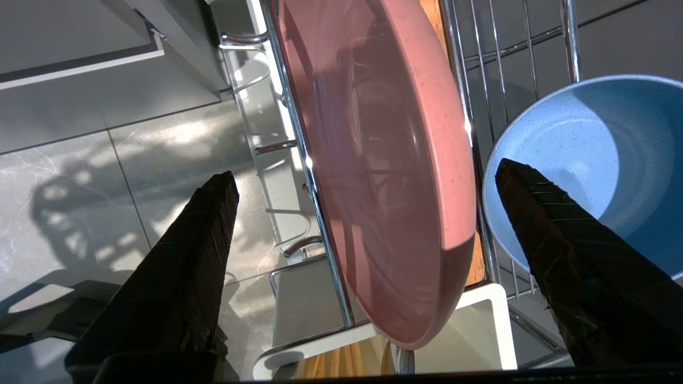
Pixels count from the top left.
How far is the surface at (x=88, y=144) from where the picture was taken? Answer in a sentence.
Answer:
It's about 71.5 cm away.
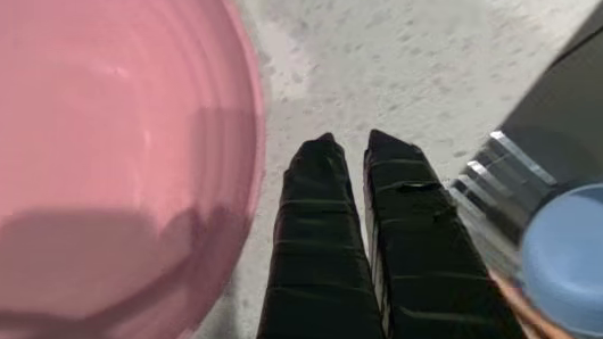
How far is the surface at (x=49, y=83) from where the picture was taken? Answer in a sentence.
Answer:
It's about 26.4 cm away.
